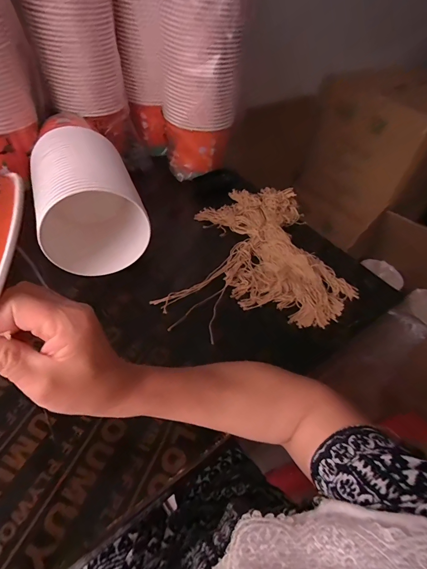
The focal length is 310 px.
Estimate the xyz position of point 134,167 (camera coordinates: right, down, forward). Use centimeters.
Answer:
(-19.8, -29.1, 77.0)

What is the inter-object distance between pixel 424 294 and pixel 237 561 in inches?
41.89

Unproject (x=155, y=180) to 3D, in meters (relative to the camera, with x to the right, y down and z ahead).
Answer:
(-0.148, -0.266, 0.786)

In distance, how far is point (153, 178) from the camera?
2.570ft

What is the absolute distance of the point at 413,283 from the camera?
124.4 cm

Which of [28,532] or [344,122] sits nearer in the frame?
[28,532]

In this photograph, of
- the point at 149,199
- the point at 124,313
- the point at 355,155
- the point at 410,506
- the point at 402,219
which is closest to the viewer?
the point at 410,506

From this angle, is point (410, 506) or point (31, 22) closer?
point (410, 506)

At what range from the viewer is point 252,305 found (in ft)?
1.696

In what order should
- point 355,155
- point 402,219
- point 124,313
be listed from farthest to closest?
point 355,155 > point 402,219 > point 124,313

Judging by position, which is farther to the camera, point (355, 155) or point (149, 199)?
point (355, 155)

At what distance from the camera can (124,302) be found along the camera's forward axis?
51.2 centimetres

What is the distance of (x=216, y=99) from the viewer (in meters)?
0.627

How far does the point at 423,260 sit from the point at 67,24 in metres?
1.194

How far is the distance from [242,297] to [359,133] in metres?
0.914

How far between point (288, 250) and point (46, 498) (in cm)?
50.8

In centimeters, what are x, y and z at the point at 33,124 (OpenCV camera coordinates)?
(-36.6, -32.5, 63.0)

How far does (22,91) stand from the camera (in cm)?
57.1

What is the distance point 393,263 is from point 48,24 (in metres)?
1.291

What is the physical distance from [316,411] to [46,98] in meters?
0.743

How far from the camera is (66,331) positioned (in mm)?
207

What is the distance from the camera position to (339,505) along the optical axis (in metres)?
0.239

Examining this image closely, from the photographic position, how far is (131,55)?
67.9 centimetres
